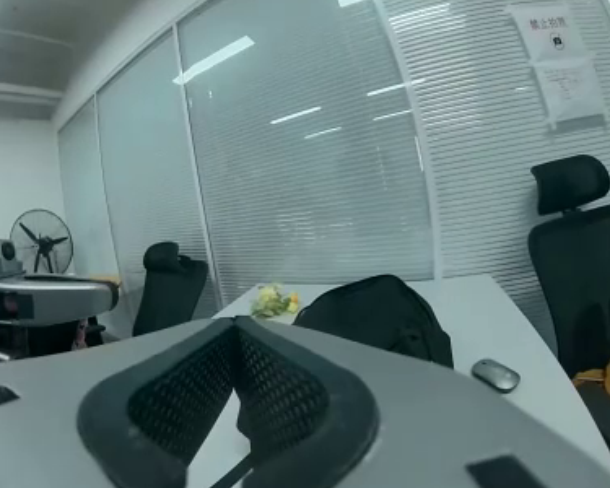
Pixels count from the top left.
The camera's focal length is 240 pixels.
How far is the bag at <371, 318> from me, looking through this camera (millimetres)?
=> 532 millimeters
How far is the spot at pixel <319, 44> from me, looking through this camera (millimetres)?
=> 895 millimeters
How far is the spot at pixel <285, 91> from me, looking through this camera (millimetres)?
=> 999 millimeters
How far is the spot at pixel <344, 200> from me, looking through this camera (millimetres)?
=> 1052 millimeters
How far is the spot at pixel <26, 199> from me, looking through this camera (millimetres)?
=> 1588 millimeters
